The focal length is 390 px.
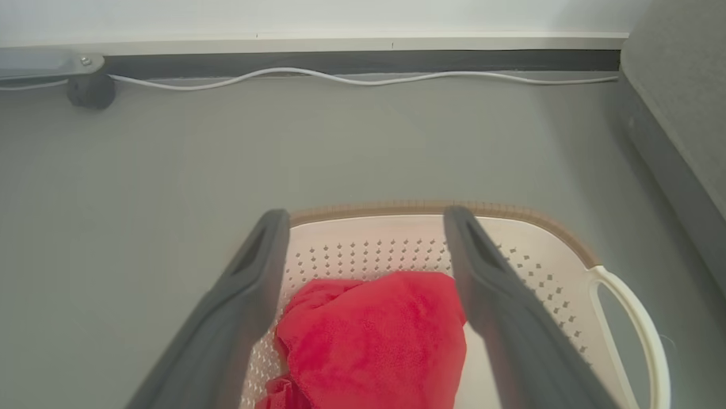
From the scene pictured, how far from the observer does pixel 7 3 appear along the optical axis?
534 mm

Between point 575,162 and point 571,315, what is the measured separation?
32.7 cm

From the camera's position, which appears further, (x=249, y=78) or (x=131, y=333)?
(x=249, y=78)

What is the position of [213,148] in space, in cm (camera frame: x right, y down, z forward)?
(-22.3, -8.4, 58.0)

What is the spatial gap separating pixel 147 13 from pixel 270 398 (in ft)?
1.864

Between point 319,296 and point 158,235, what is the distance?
0.810 feet

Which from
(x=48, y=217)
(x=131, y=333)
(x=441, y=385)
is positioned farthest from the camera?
(x=48, y=217)

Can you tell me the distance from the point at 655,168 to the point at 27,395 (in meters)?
0.802

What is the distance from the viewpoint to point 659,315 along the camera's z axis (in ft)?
1.477

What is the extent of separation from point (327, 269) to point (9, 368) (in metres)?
0.373

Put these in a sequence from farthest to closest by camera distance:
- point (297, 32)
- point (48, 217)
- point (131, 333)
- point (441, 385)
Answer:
point (297, 32) > point (48, 217) > point (131, 333) > point (441, 385)

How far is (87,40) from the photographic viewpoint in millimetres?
594

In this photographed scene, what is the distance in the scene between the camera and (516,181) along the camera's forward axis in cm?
55.5

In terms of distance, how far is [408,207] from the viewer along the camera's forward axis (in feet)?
1.105

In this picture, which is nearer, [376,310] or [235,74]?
[376,310]

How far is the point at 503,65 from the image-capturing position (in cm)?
67.9

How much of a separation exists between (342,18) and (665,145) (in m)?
0.489

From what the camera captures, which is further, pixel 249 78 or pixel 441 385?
pixel 249 78

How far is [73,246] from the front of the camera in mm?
496

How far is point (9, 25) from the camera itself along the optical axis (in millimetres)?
564

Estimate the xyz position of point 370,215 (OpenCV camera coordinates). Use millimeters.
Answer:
(8, 10, 331)

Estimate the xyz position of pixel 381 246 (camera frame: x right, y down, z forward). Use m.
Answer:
(0.020, 0.042, 0.381)

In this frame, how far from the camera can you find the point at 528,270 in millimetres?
362
